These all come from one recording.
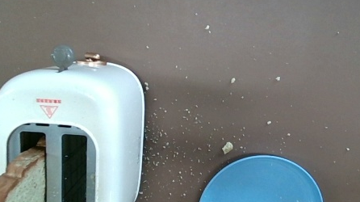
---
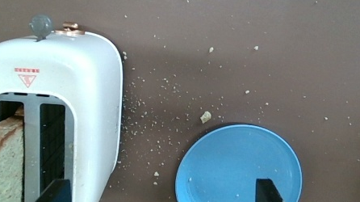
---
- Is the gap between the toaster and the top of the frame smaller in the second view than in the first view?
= yes
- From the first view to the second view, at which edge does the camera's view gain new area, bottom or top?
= bottom
